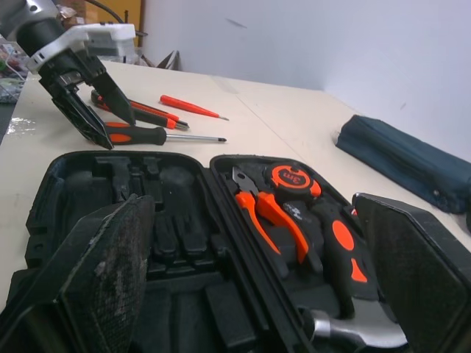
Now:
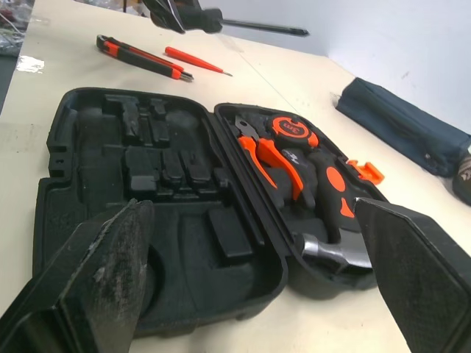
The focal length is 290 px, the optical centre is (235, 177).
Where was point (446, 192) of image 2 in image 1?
[460, 230]
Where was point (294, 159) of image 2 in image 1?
[297, 214]
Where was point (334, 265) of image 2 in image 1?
[350, 345]
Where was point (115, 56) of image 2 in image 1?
[110, 110]
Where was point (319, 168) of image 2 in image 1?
[324, 222]
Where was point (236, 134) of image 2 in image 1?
[233, 190]
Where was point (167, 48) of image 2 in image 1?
[162, 97]
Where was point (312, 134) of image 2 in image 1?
[314, 182]
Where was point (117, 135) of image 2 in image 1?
[107, 200]
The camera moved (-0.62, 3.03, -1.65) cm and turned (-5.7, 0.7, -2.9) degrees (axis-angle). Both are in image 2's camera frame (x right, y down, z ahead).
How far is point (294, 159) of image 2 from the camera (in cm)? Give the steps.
In image 1: (297, 214)
Lens distortion: small
Corrected for the turn = (297, 214) rotated by (5.7, -0.7, 2.9) degrees = (292, 188)
Disparity in y = 188 - 159 = 29 px
Pixels from centre = 188 - 177 = 11 px
Depth = (focal length · move down - pixels from centre · move ahead) / disparity = (290 · 3.03 - 11 · (-1.65)) / 29 = (878.7 - (-18.15)) / 29 = 896.85 / 29 = 30.9 cm
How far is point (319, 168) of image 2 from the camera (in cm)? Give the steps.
In image 1: (324, 222)
Lens distortion: small
Corrected for the turn = (324, 222) rotated by (5.7, -0.7, 2.9) degrees = (318, 197)
Disparity in y = 197 - 168 = 29 px
Pixels from centre = 197 - 177 = 20 px
Depth = (focal length · move down - pixels from centre · move ahead) / disparity = (290 · 3.03 - 20 · (-1.65)) / 29 = (878.7 - (-33)) / 29 = 911.7 / 29 = 31.4 cm
